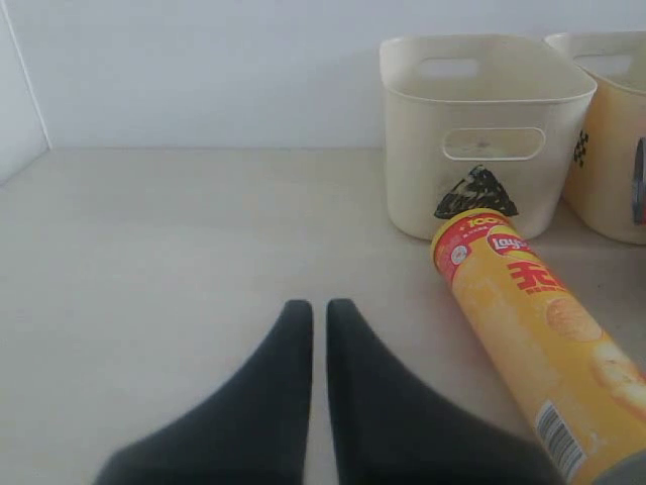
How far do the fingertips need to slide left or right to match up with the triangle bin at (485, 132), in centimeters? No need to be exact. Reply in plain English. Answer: The left-right offset of the triangle bin at (485, 132) with respect to the end effector is 14 centimeters to the right.
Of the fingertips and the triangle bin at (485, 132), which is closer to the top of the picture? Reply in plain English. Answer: The triangle bin at (485, 132) is nearer the top of the picture than the fingertips.
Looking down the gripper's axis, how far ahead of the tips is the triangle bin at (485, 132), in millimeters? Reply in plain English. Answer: The gripper's remaining advance to be level with the triangle bin at (485, 132) is 319 millimeters.
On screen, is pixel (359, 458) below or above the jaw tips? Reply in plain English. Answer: Pixel (359, 458) appears below the jaw tips in the picture.
